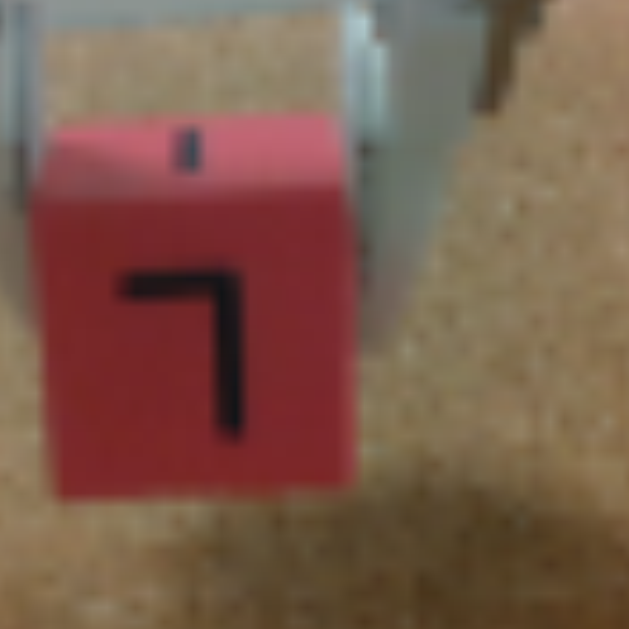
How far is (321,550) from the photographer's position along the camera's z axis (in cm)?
20.9

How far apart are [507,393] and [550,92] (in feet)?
0.356

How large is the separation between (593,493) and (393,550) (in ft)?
0.101

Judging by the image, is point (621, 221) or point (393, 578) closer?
point (393, 578)

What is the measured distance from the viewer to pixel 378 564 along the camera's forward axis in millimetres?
206

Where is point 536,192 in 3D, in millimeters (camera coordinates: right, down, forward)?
(42, -23, 289)

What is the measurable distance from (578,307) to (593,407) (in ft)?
0.092

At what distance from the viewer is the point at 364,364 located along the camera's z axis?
245 mm

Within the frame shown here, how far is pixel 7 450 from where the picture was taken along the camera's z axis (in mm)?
231

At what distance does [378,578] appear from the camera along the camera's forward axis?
0.668ft

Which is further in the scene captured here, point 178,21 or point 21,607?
point 178,21

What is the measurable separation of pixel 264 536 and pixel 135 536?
18 millimetres

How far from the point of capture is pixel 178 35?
36.0 centimetres

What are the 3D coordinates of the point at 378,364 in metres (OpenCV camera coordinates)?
(0.010, 0.008, 0.245)

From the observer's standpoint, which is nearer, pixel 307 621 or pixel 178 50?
pixel 307 621

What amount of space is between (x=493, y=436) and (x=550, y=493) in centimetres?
1.5

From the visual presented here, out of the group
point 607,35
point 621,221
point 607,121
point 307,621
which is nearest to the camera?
point 307,621

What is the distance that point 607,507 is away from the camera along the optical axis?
8.43 inches

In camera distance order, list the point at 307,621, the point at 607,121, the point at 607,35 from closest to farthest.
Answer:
the point at 307,621 → the point at 607,121 → the point at 607,35

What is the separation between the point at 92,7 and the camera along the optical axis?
365mm

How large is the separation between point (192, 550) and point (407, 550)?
30mm

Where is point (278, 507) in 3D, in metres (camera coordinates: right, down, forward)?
(-0.005, 0.028, 0.217)

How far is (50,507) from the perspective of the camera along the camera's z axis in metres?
0.219
